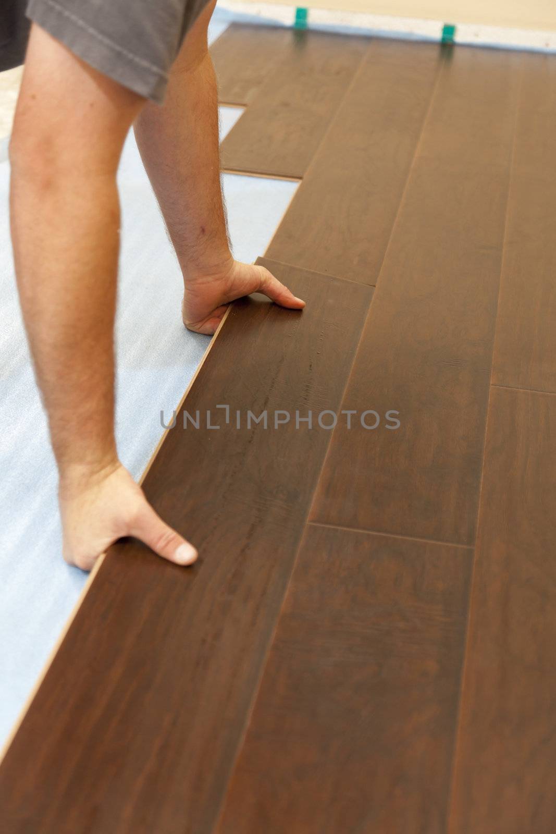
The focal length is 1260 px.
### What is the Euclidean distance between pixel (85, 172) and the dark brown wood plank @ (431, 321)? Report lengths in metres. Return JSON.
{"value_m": 0.57}

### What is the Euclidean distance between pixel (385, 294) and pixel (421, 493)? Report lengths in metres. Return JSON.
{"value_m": 0.40}

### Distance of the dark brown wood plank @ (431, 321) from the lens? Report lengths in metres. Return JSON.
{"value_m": 1.57}

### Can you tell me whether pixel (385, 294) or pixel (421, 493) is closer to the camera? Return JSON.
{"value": "pixel (421, 493)"}

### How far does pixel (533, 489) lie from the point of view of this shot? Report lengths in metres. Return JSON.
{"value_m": 1.31}

